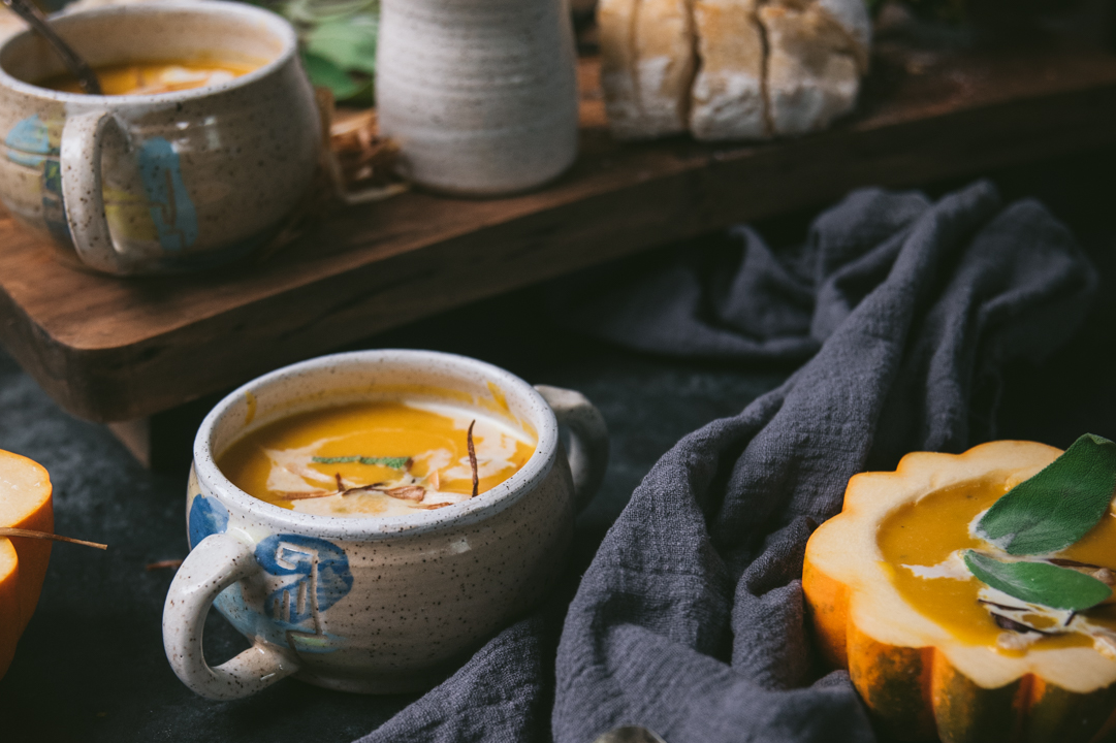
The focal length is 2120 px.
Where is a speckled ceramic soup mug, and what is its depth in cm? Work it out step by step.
Position in the image: (379, 535)
Edges: (163, 620), (602, 420)
Apparent size = √((602 − 163)² + (620 − 420)²) = 482 px
Actual size ≈ 14.1 cm
Distance = focal length × actual size ÷ apparent size = 2120 × 14.1 ÷ 482 = 62.0 cm
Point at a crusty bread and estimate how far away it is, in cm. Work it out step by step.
Position in the image: (725, 32)
Edges: (598, 18), (869, 55)
Apparent size = √((869 − 598)² + (55 − 18)²) = 274 px
Actual size ≈ 10.6 cm
Distance = focal length × actual size ÷ apparent size = 2120 × 10.6 ÷ 274 = 82.0 cm
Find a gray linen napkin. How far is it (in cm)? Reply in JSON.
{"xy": [728, 590], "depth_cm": 64.6}
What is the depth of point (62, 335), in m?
0.71
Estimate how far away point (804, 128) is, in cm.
83.6
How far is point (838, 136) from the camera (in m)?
0.84
